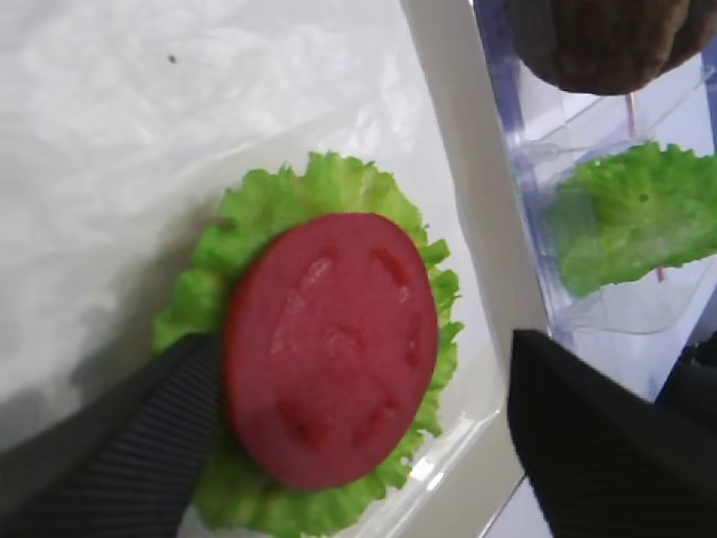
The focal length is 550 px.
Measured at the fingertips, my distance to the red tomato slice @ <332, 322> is 0.04 m.
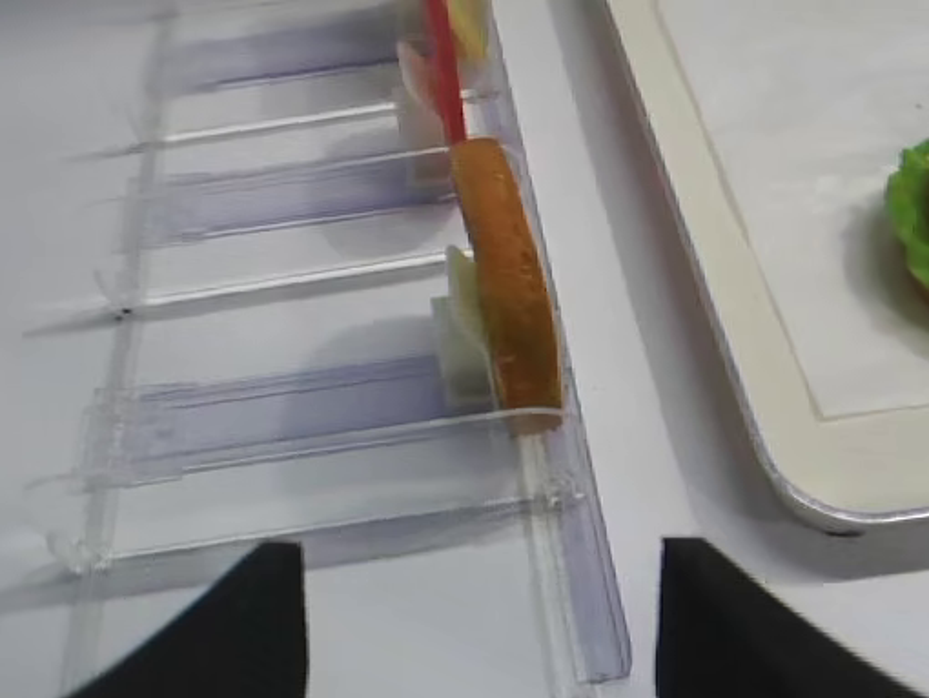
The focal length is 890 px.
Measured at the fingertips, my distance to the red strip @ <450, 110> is 0.27 m.
